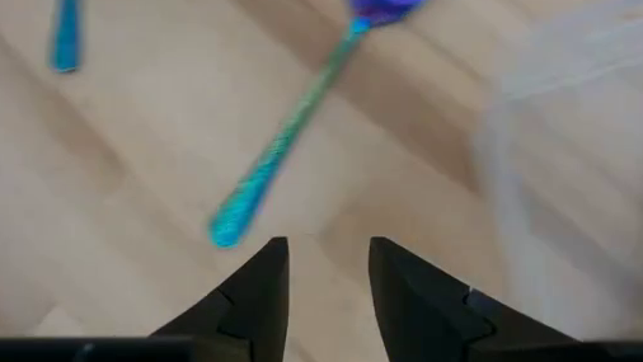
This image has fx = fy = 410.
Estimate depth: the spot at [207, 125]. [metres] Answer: Roughly 0.231 m.
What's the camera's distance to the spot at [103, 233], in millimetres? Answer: Roughly 238 mm.
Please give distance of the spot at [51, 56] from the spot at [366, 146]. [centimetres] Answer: Roughly 20.3 cm.
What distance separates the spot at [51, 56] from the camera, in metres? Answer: Roughly 0.246 m.
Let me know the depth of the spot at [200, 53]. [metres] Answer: Roughly 0.232 m.
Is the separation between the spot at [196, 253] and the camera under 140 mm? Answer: No.
